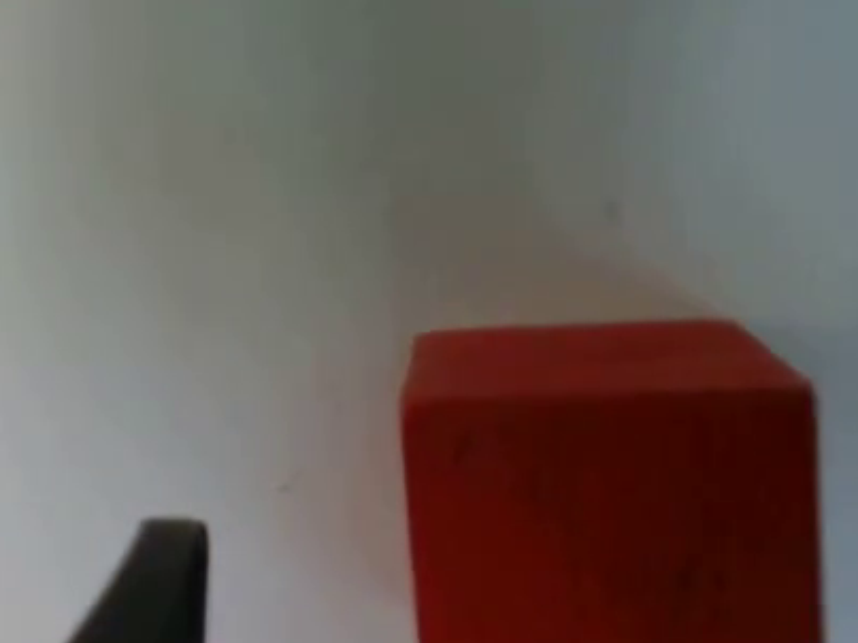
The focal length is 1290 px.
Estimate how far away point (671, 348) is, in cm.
18.0
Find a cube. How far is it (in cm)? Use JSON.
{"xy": [612, 529], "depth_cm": 15.5}
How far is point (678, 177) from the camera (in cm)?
20.0
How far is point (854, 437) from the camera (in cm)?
19.9
